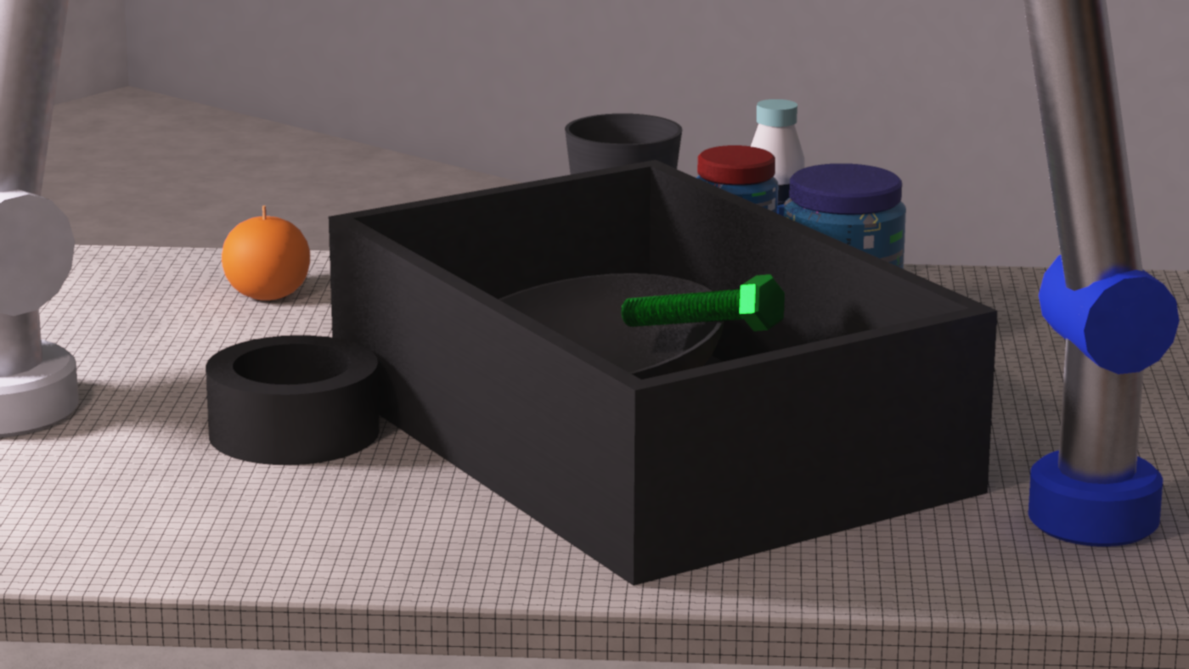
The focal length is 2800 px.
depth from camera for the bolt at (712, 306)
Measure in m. 1.81
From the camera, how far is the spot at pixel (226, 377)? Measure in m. 1.79
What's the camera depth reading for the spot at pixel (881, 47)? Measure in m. 4.61
